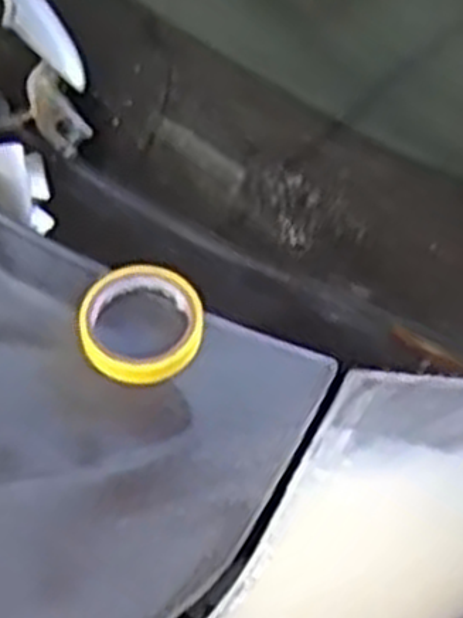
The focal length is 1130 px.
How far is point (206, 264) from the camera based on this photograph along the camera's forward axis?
52.1 centimetres

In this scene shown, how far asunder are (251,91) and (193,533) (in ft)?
0.707

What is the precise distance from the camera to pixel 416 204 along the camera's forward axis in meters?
0.491

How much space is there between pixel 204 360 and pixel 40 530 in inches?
3.50

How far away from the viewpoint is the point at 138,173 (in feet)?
1.758

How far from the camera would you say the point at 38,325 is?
44.5 cm

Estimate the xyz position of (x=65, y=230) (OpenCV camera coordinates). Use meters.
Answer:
(-0.081, -0.038, 0.546)

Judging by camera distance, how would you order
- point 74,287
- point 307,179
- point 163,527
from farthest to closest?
point 307,179 > point 74,287 > point 163,527

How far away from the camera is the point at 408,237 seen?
491 mm

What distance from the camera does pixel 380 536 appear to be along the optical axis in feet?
1.377

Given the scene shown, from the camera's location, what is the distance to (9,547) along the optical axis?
40.0 centimetres

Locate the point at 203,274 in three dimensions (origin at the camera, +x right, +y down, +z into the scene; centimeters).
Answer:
(-1.3, -1.6, 52.1)

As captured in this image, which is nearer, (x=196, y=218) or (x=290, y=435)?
(x=290, y=435)

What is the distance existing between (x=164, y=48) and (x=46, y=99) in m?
0.063

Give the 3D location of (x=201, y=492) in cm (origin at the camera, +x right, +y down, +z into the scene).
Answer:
(-1.1, 6.6, 41.2)

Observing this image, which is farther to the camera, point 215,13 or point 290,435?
point 215,13

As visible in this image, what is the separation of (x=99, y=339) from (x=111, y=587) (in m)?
0.095

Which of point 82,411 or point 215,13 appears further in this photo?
point 215,13

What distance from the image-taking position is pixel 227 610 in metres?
0.408

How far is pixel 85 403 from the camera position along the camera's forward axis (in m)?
0.427

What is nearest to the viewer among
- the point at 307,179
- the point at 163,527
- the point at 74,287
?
the point at 163,527

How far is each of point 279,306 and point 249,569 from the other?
5.31 inches

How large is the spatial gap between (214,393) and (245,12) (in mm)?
213
